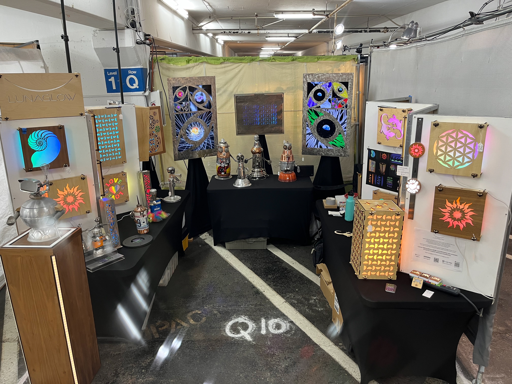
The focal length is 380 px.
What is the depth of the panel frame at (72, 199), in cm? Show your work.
Edges: (48, 195), (88, 187)
Actual span: about 28.6 cm
Span in pixels = sqrt((88 - 48)^2 + (195 - 187)^2) = 41 px
Distance from the camera = focal length * actual span / span in pixels = 380 * 28.6 / 41 = 265.1 cm
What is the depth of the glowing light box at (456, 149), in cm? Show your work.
Edges: (428, 149), (483, 149)
Actual span: about 29.8 cm
Span in pixels = 483 - 428 = 55 px
Distance from the camera = focal length * actual span / span in pixels = 380 * 29.8 / 55 = 205.9 cm
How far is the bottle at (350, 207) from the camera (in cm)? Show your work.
Edges: (351, 190), (348, 221)
Actual span: about 26.7 cm
Span in pixels = sqrt((351 - 348)^2 + (221 - 190)^2) = 31 px
Distance from the camera = focal length * actual span / span in pixels = 380 * 26.7 / 31 = 327.3 cm
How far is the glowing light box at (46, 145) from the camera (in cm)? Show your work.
Edges: (22, 150), (66, 144)
Actual span: about 29.4 cm
Span in pixels = sqrt((66 - 22)^2 + (150 - 144)^2) = 44 px
Distance from the camera = focal length * actual span / span in pixels = 380 * 29.4 / 44 = 253.9 cm
